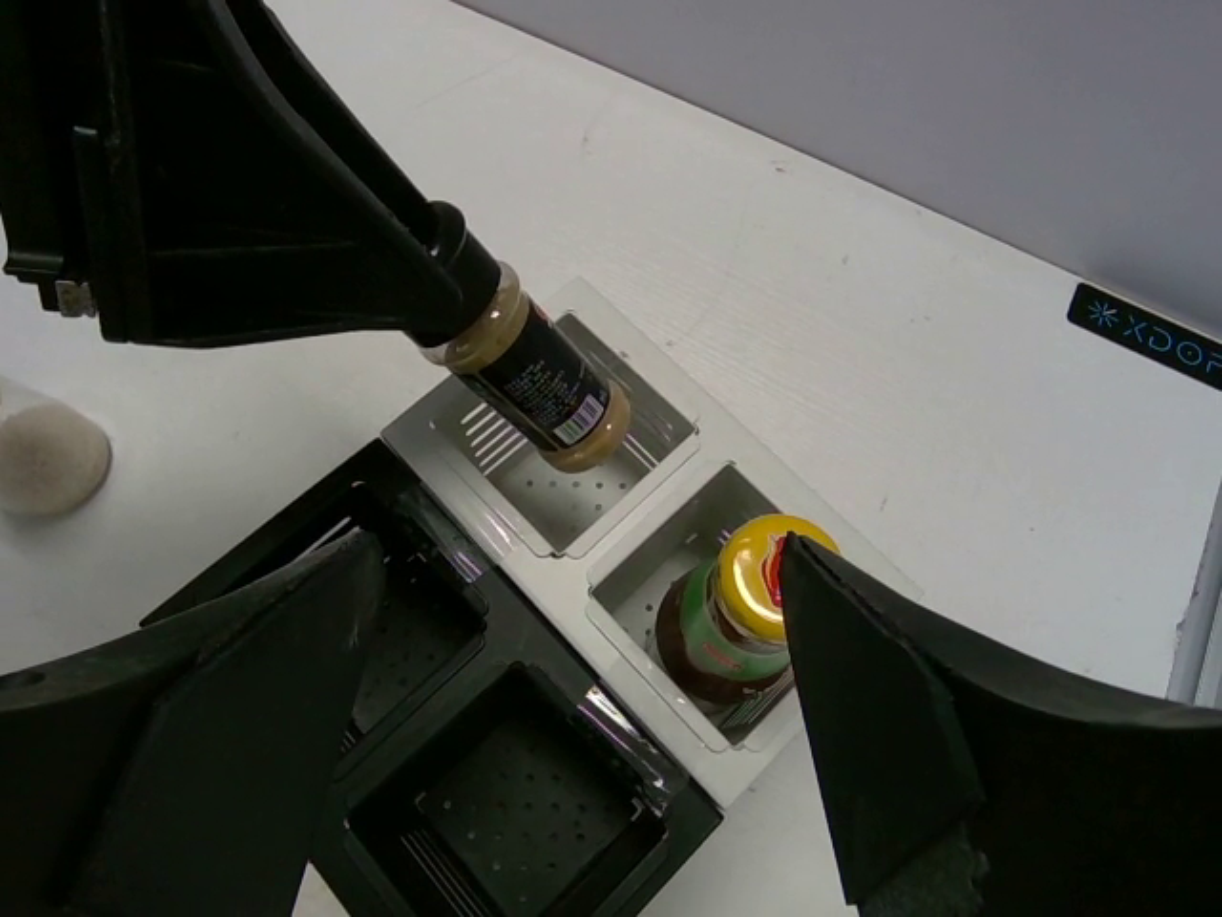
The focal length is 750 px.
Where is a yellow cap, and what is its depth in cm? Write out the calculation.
Position in the image: (749, 562)
Opposite edges: (736, 621), (801, 518)
Apparent span = √((801 − 736)² + (621 − 518)²) = 122 px
Physical span ≈ 3.2 cm
Distance from the camera = focal length × physical span / apparent span = 750 × 3.2 / 122 = 19.7 cm
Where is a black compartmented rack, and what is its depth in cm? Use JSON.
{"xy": [499, 791], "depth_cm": 34.5}
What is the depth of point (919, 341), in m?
0.463
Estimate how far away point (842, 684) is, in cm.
11.1
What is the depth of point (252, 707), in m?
0.096
